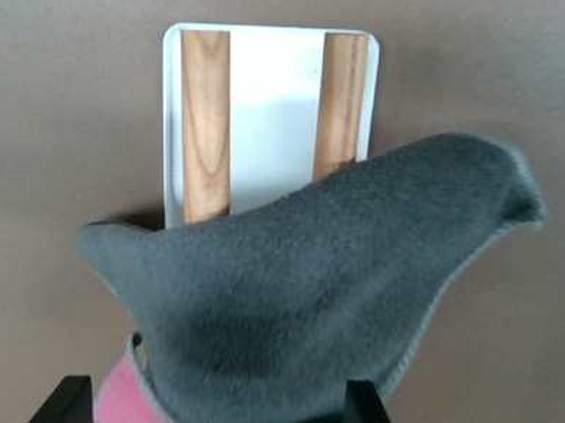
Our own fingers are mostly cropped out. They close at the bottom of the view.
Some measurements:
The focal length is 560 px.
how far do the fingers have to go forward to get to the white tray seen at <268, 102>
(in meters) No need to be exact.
0.13 meters

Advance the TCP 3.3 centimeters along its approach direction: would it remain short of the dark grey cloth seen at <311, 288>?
no

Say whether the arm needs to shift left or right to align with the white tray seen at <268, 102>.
right

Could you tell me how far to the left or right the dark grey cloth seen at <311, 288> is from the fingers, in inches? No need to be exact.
right: 1 inch

